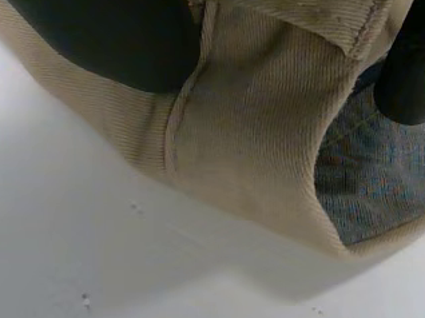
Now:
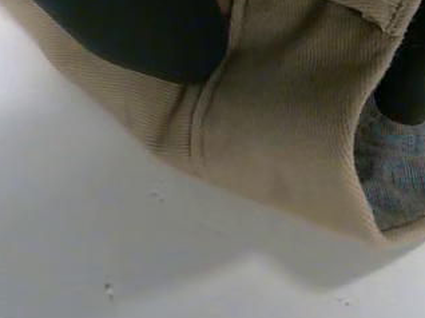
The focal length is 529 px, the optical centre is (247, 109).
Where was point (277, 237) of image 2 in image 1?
[252, 247]
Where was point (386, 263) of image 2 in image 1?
[359, 273]
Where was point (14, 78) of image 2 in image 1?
out of view
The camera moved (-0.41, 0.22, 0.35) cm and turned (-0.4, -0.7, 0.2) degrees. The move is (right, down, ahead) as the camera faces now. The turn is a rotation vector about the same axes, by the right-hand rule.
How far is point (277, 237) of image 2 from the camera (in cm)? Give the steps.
In image 1: (252, 247)
Lens distortion: small
Without the rotation = (252, 247) rotated by (0.4, 0.7, -0.2) degrees = (259, 243)
Parallax in x = 259 - 277 = -18 px
Pixels from centre = 259 - 247 = 12 px
Depth = (focal length * move right - pixels from centre * move ahead) / parallax = (529 * (-0.41) - 12 * 0.35) / (-18) = (-216.89 - 4.2) / (-18) = -221.09 / (-18) = 12.3 cm
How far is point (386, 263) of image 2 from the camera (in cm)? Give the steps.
In image 1: (359, 273)
Lens distortion: small
Without the rotation = (359, 273) rotated by (0.4, 0.7, -0.2) degrees = (366, 269)
Parallax in x = 366 - 386 = -20 px
Pixels from centre = 366 - 247 = 119 px
Depth = (focal length * move right - pixels from centre * move ahead) / parallax = (529 * (-0.41) - 119 * 0.35) / (-20) = (-216.89 - 41.65) / (-20) = -258.54 / (-20) = 12.9 cm
